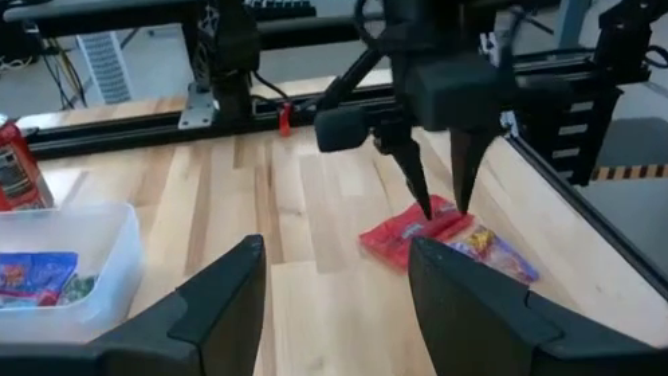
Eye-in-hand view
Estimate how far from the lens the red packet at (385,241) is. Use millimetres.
Roughly 435 millimetres.
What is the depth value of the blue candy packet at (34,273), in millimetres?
Approximately 406 millimetres.
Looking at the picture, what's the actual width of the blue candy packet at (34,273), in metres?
That'd be about 0.043 metres.
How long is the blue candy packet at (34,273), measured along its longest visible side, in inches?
Somewhere around 2.5 inches.
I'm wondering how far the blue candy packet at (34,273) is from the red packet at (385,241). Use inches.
Around 13.3 inches.
